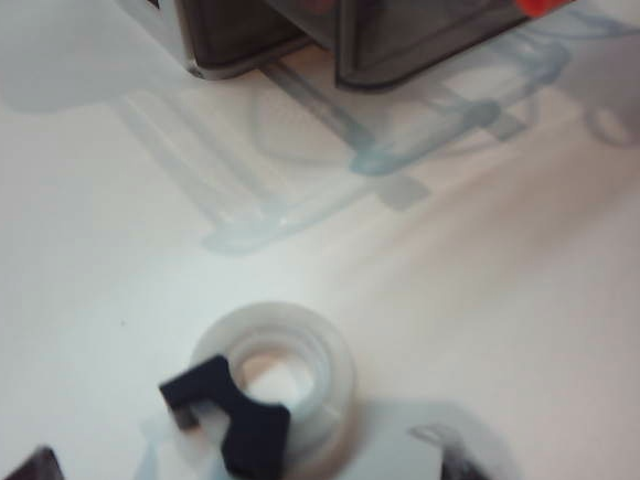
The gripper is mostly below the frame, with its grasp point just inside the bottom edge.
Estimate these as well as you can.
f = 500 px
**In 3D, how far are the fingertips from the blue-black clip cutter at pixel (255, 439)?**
I'd put it at 38mm.

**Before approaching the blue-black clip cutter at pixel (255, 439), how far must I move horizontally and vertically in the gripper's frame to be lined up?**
Go 2mm left and 25mm down.

